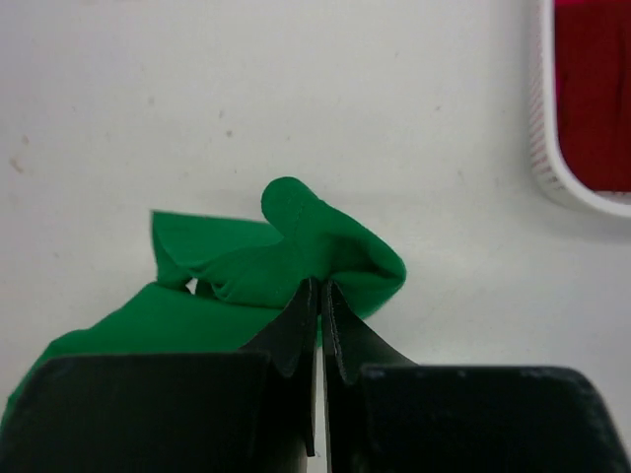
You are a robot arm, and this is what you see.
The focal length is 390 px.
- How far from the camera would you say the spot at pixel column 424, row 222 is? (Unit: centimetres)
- 43.4 cm
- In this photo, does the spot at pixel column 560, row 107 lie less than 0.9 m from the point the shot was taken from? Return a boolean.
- True
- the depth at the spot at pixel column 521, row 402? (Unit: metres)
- 0.031 m
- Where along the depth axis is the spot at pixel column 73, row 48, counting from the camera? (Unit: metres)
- 0.481 m
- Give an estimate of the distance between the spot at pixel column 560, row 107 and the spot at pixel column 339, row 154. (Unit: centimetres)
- 23.8 cm
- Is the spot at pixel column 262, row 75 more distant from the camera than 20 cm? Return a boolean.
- True
